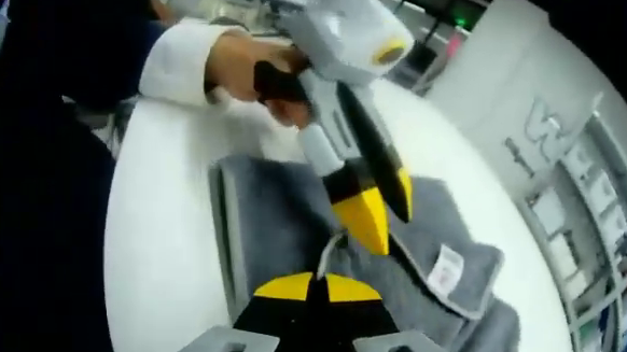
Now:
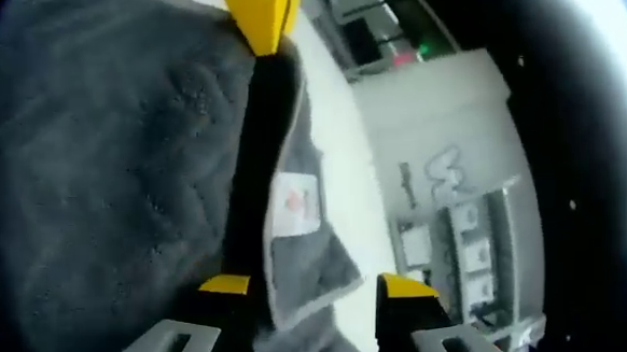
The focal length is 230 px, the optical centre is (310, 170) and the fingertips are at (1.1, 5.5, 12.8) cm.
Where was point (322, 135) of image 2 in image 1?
[429, 160]
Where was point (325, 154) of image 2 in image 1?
[442, 178]
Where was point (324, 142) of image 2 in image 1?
[438, 169]
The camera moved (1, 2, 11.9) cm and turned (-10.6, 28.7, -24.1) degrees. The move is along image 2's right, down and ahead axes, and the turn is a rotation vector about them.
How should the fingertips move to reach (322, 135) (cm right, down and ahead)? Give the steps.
Match in image 1: (429, 160)
Lens distortion: too large to triangulate
Depth by eye ≈ 36.4 cm
Right of the camera = (x - centre x) × depth / focal length = (322 - 310) × 36.4 / 230 = 1.9 cm
Down from the camera = (y - centre y) × depth / focal length = (135 - 170) × 36.4 / 230 = -5.5 cm
From the fingertips = (right, down, depth) - fingertips = (1.9, -5.5, 36.4) - (1.1, 5.5, 12.8) = (0.8, -11.0, 23.6) cm
Between the fingers? no
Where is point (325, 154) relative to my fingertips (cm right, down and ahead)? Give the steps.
Match in image 1: (442, 178)
Lens distortion: too large to triangulate
Depth by eye ≈ 34.7 cm
Right of the camera = (x - centre x) × depth / focal length = (325 - 310) × 34.7 / 230 = 2.3 cm
Down from the camera = (y - centre y) × depth / focal length = (154 - 170) × 34.7 / 230 = -2.4 cm
From the fingertips = (right, down, depth) - fingertips = (2.3, -2.4, 34.7) - (1.1, 5.5, 12.8) = (1.2, -7.9, 21.9) cm
Between the fingers? no
